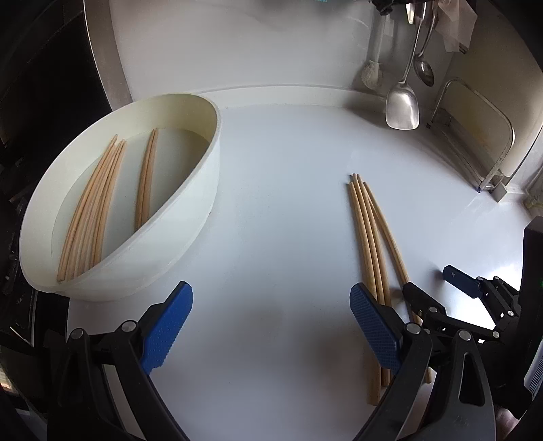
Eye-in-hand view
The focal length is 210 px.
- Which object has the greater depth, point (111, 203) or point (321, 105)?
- point (321, 105)
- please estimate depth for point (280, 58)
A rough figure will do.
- 284 mm
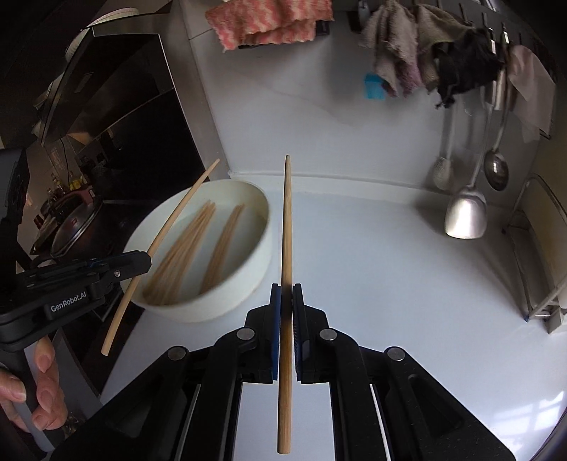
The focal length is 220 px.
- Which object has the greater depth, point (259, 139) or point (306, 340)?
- point (259, 139)
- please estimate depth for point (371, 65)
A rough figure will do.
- 244 mm
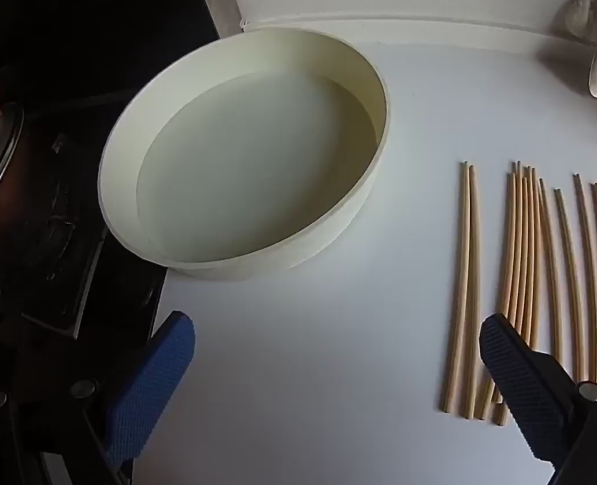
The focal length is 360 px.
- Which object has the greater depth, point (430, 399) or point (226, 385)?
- point (226, 385)
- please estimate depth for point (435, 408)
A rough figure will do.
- 243 mm
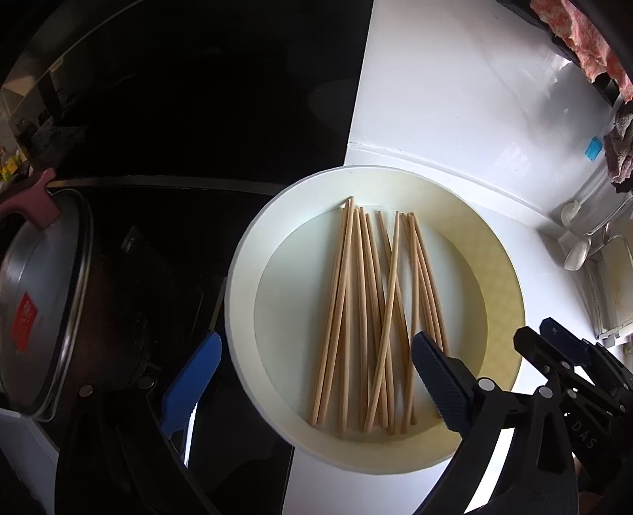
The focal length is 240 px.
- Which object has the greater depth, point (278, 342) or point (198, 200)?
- point (198, 200)
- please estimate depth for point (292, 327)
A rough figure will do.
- 217 mm
